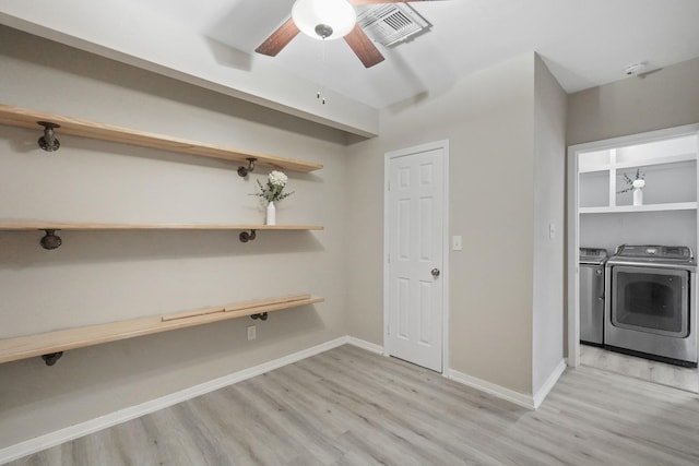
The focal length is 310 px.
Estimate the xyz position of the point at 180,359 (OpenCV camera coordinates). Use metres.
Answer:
(-1.33, 1.00, 2.48)

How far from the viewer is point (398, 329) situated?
10.7ft

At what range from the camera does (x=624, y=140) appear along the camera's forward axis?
2.75 metres

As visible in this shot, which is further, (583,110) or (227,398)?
(583,110)

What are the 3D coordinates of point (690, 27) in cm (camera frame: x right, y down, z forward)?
(225, -135, 207)

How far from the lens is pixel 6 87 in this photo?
183 cm

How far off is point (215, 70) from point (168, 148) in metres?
0.68

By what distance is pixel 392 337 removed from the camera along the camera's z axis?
3.31m

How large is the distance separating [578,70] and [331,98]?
212 cm

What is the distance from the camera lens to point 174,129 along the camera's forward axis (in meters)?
2.44

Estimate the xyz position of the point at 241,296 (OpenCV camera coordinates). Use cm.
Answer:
(-97, 57, 284)

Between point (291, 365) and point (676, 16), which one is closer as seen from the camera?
point (676, 16)

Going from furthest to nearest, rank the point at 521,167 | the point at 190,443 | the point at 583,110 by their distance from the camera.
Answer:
the point at 583,110 → the point at 521,167 → the point at 190,443

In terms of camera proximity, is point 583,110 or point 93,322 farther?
point 583,110

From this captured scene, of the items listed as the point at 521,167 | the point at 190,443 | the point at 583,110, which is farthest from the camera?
the point at 583,110

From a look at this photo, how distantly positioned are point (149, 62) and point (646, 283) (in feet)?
15.8

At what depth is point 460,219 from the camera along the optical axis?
276 cm

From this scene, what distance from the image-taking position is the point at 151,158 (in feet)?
7.68

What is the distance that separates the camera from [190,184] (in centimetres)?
253

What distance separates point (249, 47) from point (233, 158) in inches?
34.2

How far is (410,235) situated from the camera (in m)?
3.16

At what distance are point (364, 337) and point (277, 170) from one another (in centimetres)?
207

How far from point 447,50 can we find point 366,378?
2.80 m
